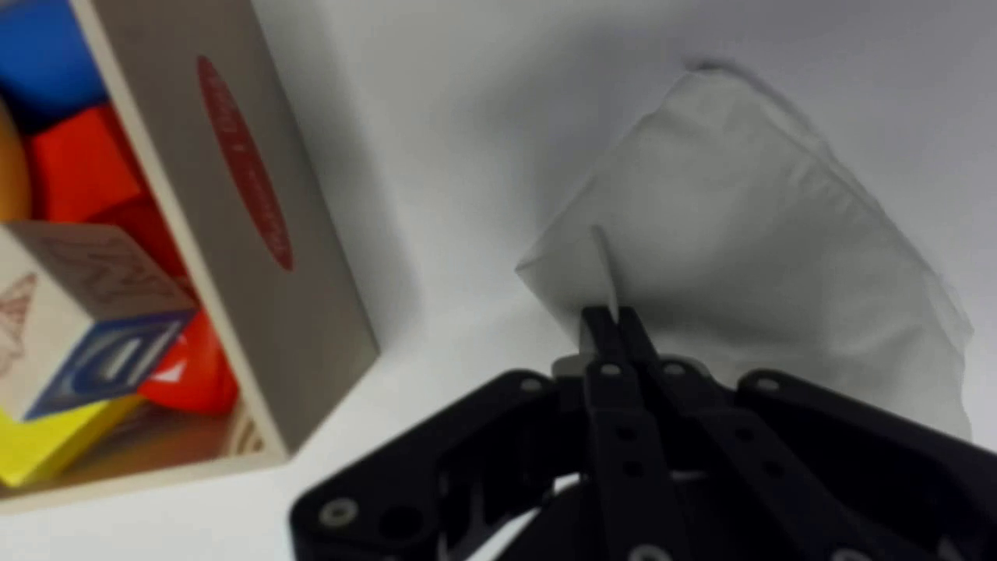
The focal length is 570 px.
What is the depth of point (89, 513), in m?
0.230
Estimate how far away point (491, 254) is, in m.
0.179
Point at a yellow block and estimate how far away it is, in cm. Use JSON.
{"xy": [43, 442], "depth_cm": 13.0}
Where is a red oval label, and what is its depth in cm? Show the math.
Pixel: (240, 153)
Opposite edges: (199, 57), (290, 269)
Apparent span = √((290 − 199)² + (269 − 57)²) = 231 px
Actual span ≈ 5.4 cm
Distance = focal length × actual span / apparent span = 570 × 5.4 / 231 = 13.3 cm
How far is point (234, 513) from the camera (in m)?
0.220
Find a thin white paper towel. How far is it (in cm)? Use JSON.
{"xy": [773, 277], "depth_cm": 17.0}
